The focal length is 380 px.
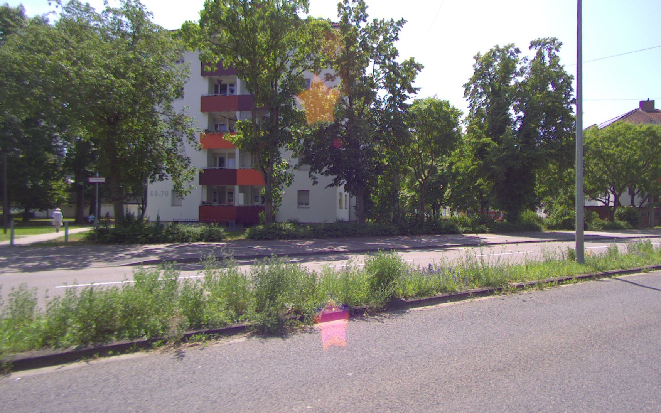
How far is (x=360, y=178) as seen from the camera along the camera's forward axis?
21118 millimetres

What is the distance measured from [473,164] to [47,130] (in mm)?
45980

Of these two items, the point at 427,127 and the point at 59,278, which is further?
the point at 427,127

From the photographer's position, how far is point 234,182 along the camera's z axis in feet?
93.4

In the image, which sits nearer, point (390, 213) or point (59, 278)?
point (59, 278)

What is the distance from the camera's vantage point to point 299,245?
15020 mm

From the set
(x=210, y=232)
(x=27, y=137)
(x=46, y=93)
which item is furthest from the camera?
(x=27, y=137)

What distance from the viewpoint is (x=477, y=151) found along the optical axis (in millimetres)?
28112

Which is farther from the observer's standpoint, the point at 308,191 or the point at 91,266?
the point at 308,191

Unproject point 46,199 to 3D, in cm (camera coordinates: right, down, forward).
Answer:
(-3663, -88, 5001)

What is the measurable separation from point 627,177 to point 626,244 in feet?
90.2

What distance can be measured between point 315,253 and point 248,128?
29.8ft

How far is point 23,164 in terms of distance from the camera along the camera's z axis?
40.6 metres

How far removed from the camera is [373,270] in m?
5.37

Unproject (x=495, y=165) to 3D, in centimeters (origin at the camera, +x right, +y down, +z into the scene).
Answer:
(1104, -263, 2505)

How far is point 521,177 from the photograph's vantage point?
27.2m

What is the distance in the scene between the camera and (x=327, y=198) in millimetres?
27749

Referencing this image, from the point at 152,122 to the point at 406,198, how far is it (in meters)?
48.8

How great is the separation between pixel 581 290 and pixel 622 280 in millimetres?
1740

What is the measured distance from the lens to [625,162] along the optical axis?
1220 inches

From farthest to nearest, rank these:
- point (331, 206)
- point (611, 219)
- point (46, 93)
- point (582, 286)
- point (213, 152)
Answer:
point (611, 219) > point (213, 152) > point (331, 206) > point (46, 93) > point (582, 286)

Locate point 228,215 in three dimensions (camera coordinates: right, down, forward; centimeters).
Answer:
(-755, 65, 2853)

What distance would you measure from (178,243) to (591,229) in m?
28.2
